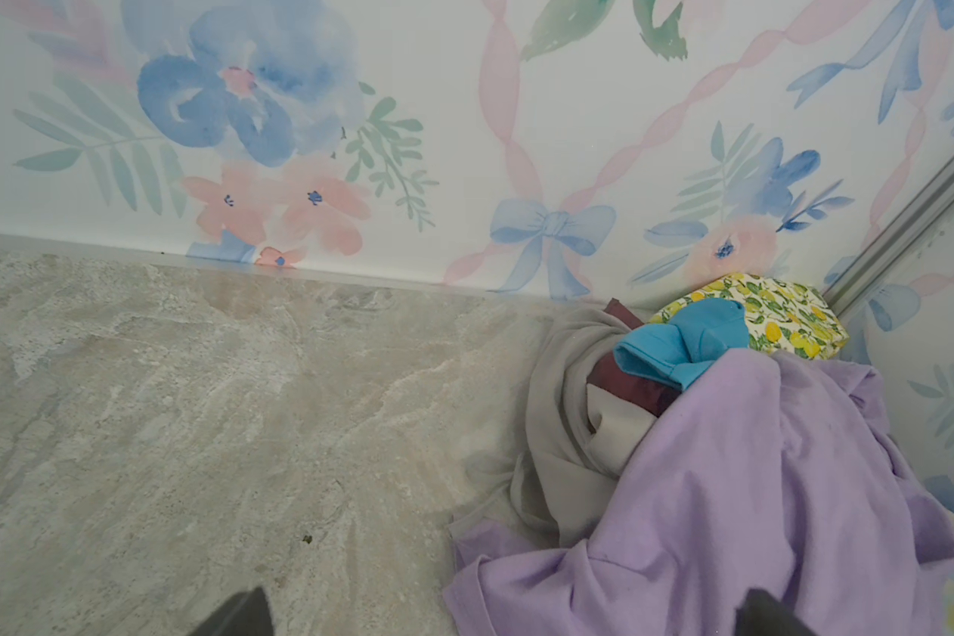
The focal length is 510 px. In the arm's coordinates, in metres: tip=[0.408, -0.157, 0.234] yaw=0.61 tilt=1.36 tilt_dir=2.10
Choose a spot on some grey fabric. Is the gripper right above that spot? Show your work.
Grey fabric: at (555, 441)
Where the gripper would land: below the picture
Error right in the picture ≈ 0.108 m
Error up in the picture ≈ 0.191 m
Picture right, in the arm's axes = (cos(yaw), sin(yaw)) = (cos(0.61), sin(0.61)) = (0.820, 0.573)
Picture up, in the arm's axes = (-sin(yaw), cos(yaw)) = (-0.573, 0.820)
Move = error right × picture right + error up × picture up = 0.108 × (0.820, 0.573) + 0.191 × (-0.573, 0.820) = (-0.021, 0.219) m
New position = tip + move = (0.408, -0.157) + (-0.021, 0.219) = (0.387, 0.062) m
Length of the move = √((-0.021)² + 0.219²) = 0.220 m
Lined up (within 0.02 m)? 0.220 ≥ 0.02, so no
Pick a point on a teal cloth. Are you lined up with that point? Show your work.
Teal cloth: at (681, 336)
Where the gripper would land: below the picture
Error right in the picture ≈ 0.192 m
Error up in the picture ≈ 0.257 m
Picture right, in the arm's axes = (cos(yaw), sin(yaw)) = (cos(0.61), sin(0.61)) = (0.820, 0.573)
Picture up, in the arm's axes = (-sin(yaw), cos(yaw)) = (-0.573, 0.820)
Move = error right × picture right + error up × picture up = 0.192 × (0.820, 0.573) + 0.257 × (-0.573, 0.820) = (0.010, 0.321) m
New position = tip + move = (0.408, -0.157) + (0.010, 0.321) = (0.418, 0.164) m
Length of the move = √(0.010² + 0.321²) = 0.321 m
Lined up (within 0.02 m)? 0.321 ≥ 0.02, so no
